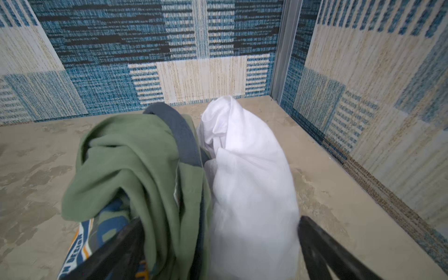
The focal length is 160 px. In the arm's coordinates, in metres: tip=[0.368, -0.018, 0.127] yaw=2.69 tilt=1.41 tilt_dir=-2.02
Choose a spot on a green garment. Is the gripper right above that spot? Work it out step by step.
Green garment: pixel (128, 153)
Where the gripper would land: below the image
Error right in the image: about -0.066 m
Error up in the image: about 0.042 m
Image right, in the arm's axes = (cos(yaw), sin(yaw)) = (cos(2.69), sin(2.69)) = (-0.900, 0.436)
Image up, in the arm's axes = (-sin(yaw), cos(yaw)) = (-0.436, -0.900)
Move = error right * image right + error up * image up = -0.066 * (-0.900, 0.436) + 0.042 * (-0.436, -0.900) = (0.041, -0.067) m
Goal = tip + move = (0.368, -0.018) + (0.041, -0.067) = (0.409, -0.085) m
Distance to move = sqrt(0.041^2 + (-0.067)^2) = 0.079 m
Lined up (within 0.02 m)? 0.079 >= 0.02, so no
